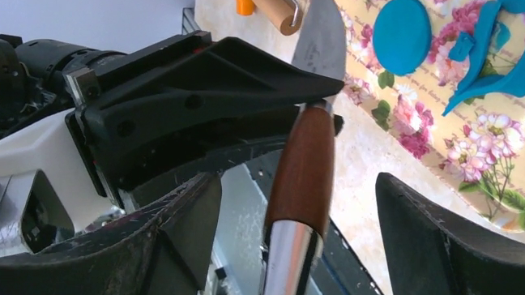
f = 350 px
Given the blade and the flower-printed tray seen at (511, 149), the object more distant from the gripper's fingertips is the flower-printed tray.
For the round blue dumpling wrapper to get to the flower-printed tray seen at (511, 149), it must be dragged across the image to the right.
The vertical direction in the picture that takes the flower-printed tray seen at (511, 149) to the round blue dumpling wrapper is up.
